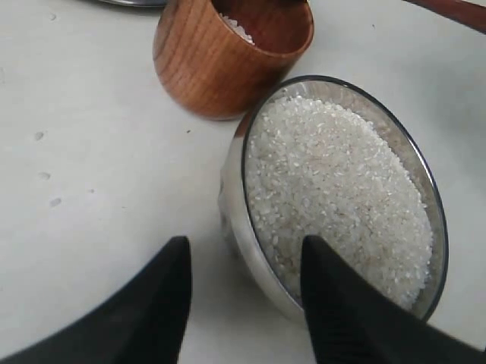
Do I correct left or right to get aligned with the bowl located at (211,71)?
left

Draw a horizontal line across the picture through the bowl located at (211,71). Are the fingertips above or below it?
below

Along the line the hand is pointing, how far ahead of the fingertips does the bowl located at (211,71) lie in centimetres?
8.8 centimetres

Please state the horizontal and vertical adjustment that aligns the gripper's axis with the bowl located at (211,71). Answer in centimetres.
left: 1.7 centimetres, up: 5.0 centimetres

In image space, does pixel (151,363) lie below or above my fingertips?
below

